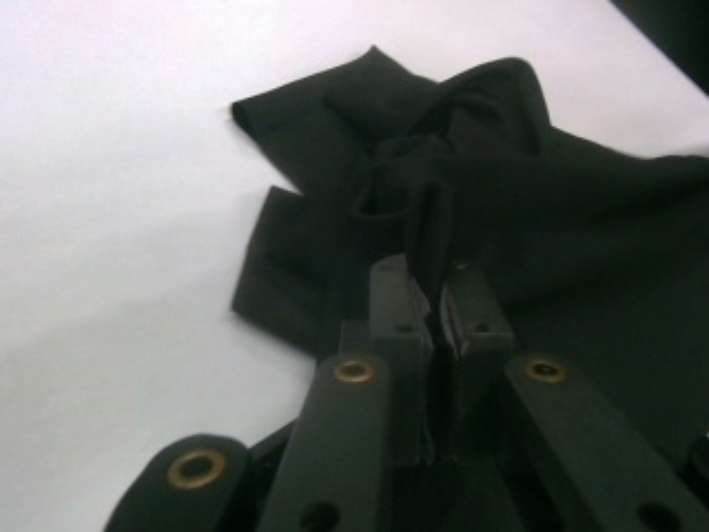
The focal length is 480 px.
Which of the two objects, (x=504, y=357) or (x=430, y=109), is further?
(x=430, y=109)

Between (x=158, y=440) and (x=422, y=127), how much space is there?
0.555 feet

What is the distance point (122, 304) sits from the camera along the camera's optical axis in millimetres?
142

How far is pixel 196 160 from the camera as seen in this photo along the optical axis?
0.179 meters

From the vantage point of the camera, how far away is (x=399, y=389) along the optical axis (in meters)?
0.081

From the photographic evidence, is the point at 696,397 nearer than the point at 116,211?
No

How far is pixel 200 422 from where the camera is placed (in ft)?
0.435

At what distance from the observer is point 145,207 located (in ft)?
0.528

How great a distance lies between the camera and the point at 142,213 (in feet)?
0.523

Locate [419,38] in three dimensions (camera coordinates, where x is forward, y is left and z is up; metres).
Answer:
(0.292, -0.040, 0.139)

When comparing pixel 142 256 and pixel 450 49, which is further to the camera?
pixel 450 49

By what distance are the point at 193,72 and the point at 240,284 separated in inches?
4.05

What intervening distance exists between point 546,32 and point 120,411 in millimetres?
398

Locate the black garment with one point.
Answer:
[526,209]

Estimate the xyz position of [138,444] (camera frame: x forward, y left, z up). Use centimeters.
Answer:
(12.4, 5.5, -4.5)

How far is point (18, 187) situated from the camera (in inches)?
5.85

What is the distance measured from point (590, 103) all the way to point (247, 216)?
0.283 m

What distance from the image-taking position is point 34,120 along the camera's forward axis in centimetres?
16.3
